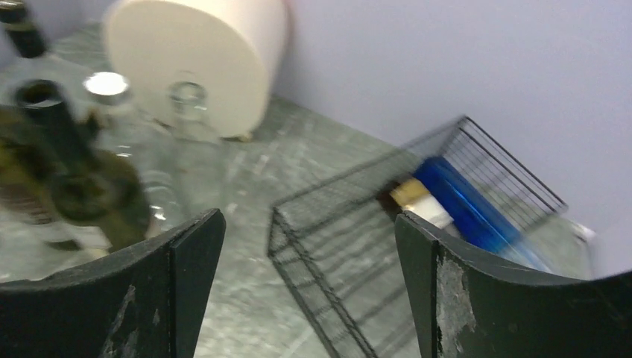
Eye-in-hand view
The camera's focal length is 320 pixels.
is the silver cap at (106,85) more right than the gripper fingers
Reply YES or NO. NO
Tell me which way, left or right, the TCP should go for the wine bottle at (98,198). Left for the wine bottle at (98,198).
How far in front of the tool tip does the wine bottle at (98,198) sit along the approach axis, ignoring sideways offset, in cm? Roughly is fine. About 8 centimetres.
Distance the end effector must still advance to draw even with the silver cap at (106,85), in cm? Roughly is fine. Close to 18 centimetres.
